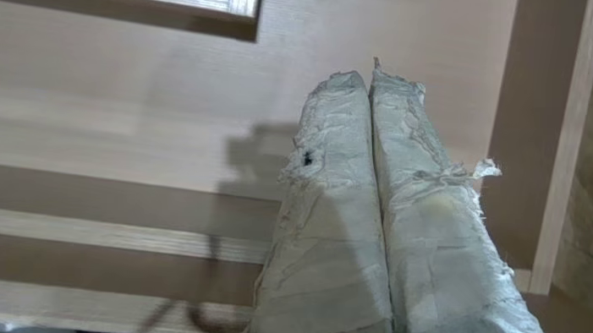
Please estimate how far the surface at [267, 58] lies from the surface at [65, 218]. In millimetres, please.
Roughly 222 millimetres in a straight line.

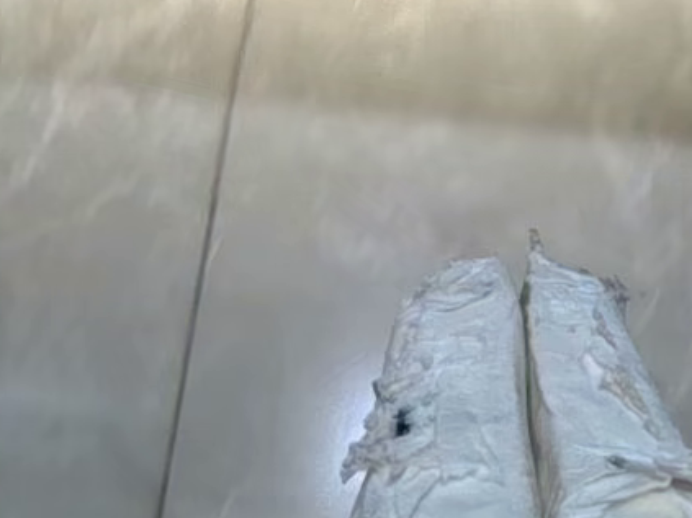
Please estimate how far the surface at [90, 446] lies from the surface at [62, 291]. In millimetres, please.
Roughly 106 millimetres in a straight line.

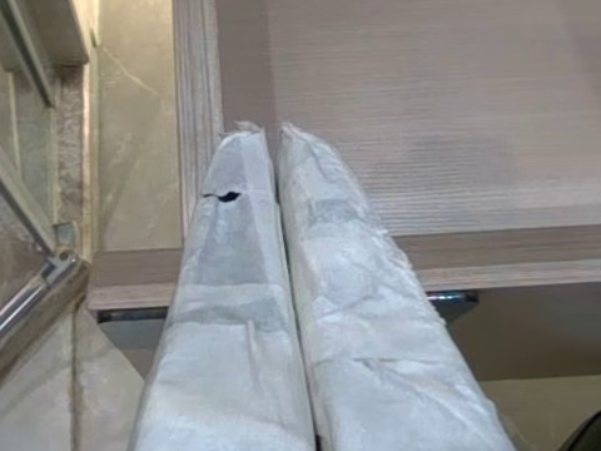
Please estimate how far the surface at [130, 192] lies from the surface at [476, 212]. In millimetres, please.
Roughly 359 millimetres in a straight line.

